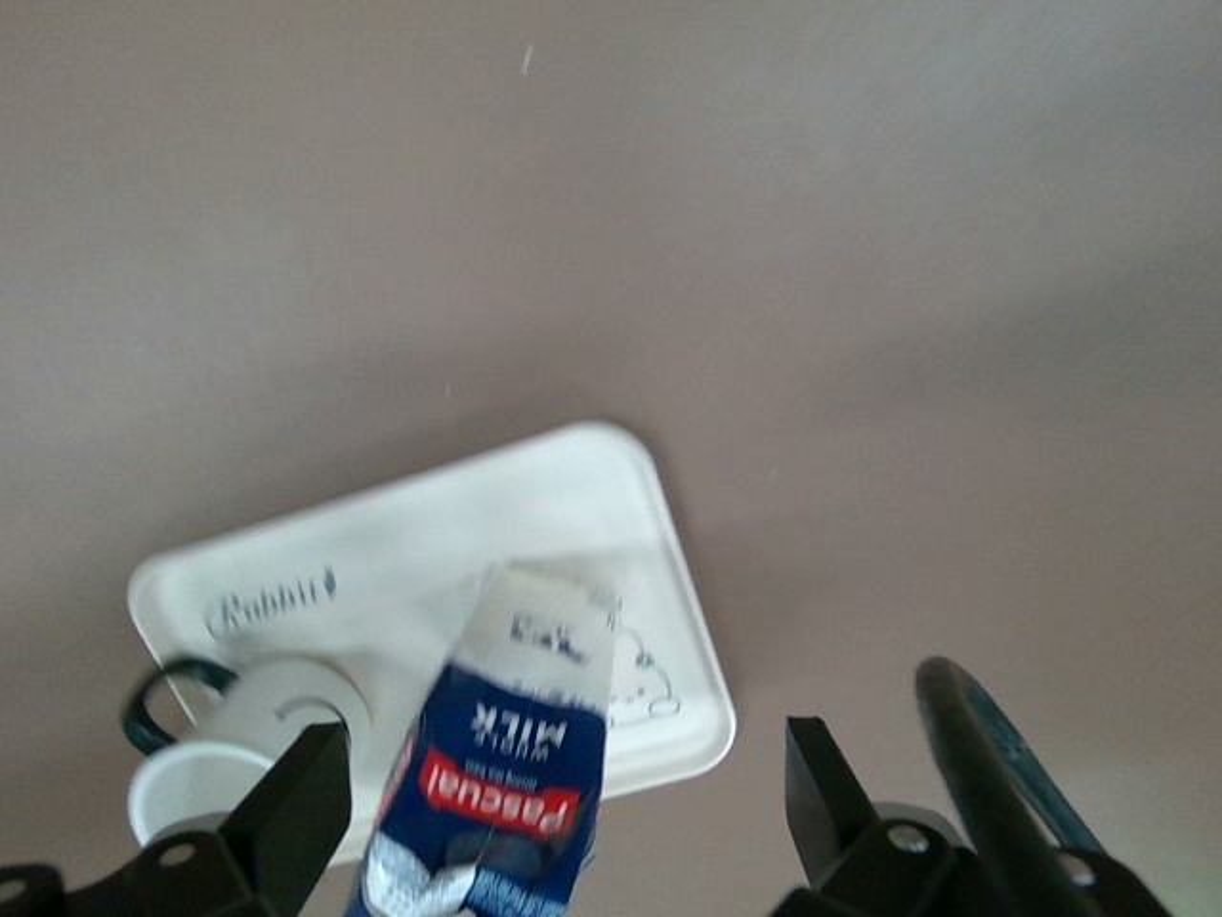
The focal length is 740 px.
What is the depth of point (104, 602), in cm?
42.6
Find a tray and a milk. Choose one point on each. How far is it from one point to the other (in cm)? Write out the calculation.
Tray: at (552, 497), depth ≈ 39.2 cm
Milk: at (508, 767), depth ≈ 24.6 cm
Gap in the image plane ≈ 8.3 cm
Depth gap = 39.2 - 24.6 = 14.6 cm
Distance = √(gap in the image plane² + depth gap²) = √(8.3² + 14.6²) = 16.8 cm
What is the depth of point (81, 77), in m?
0.340
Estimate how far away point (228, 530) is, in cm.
40.9
